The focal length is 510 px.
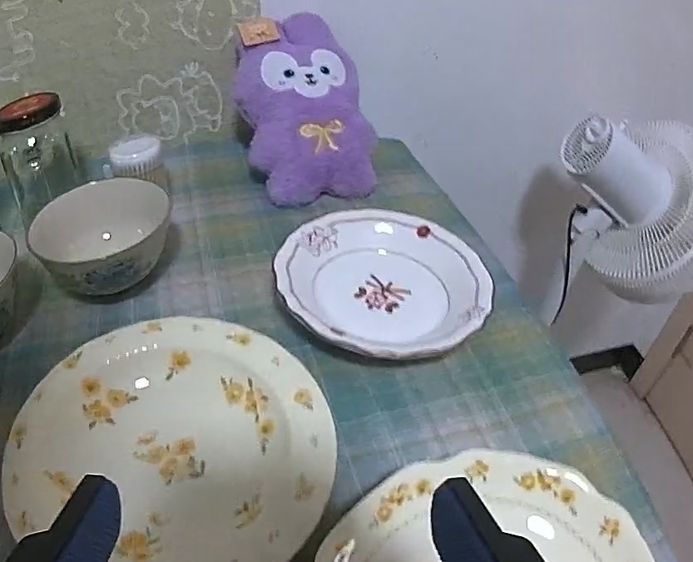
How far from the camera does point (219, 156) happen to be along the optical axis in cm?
59.7

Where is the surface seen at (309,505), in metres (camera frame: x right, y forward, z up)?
(-0.017, 0.251, -0.118)

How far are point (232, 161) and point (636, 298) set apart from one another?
584 mm

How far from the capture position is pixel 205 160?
1.936 feet

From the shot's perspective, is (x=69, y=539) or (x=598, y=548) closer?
(x=69, y=539)

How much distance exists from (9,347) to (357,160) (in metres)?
0.380

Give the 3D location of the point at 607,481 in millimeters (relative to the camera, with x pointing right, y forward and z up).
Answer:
(190, 309, -132)

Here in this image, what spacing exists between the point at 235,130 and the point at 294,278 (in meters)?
0.303

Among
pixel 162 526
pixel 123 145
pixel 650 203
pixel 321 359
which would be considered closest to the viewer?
pixel 162 526

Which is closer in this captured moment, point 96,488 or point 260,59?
point 96,488

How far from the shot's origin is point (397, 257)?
46.3 cm

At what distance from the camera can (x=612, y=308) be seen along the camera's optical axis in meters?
1.173

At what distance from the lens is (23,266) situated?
43.5 cm

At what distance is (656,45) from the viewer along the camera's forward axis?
70.1 centimetres

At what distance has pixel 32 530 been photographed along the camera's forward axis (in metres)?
0.218

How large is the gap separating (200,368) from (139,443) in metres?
0.066

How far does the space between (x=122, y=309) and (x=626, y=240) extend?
0.655 m

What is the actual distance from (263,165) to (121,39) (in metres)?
0.227

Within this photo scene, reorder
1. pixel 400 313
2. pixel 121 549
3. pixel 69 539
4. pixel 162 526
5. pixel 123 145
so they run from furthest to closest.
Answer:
1. pixel 123 145
2. pixel 400 313
3. pixel 162 526
4. pixel 121 549
5. pixel 69 539

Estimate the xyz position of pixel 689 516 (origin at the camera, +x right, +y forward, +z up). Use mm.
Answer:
(922, 1010, -557)

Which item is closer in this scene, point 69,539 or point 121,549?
point 69,539

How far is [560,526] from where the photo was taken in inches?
10.45

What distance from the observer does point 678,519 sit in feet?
3.311
